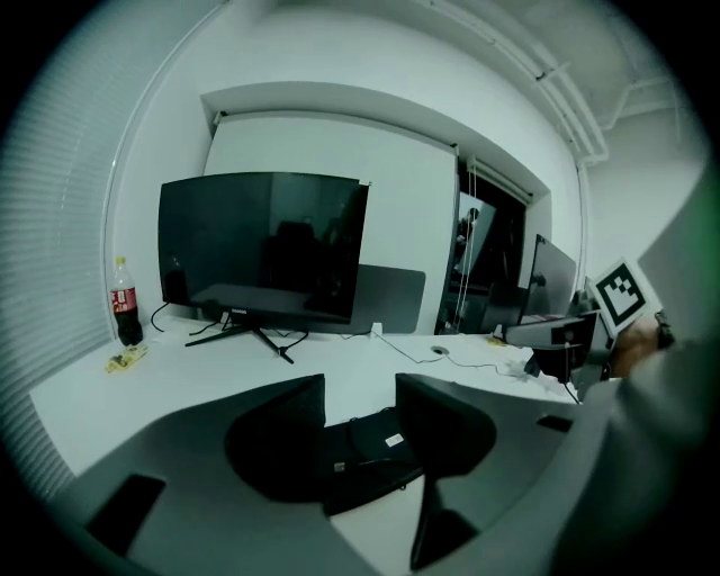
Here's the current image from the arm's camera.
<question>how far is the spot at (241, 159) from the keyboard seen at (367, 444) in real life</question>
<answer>That's roughly 108 centimetres.</answer>
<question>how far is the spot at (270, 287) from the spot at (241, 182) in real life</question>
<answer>That's roughly 28 centimetres.</answer>
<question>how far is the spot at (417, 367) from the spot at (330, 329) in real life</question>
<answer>That's roughly 31 centimetres.</answer>
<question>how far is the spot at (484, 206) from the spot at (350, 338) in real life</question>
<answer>That's roughly 122 centimetres.</answer>
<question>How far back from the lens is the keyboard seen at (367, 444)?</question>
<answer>It's 20 centimetres away.</answer>
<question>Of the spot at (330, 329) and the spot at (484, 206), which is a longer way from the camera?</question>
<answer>The spot at (484, 206).</answer>
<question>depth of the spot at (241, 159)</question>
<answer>58 centimetres, roughly.</answer>
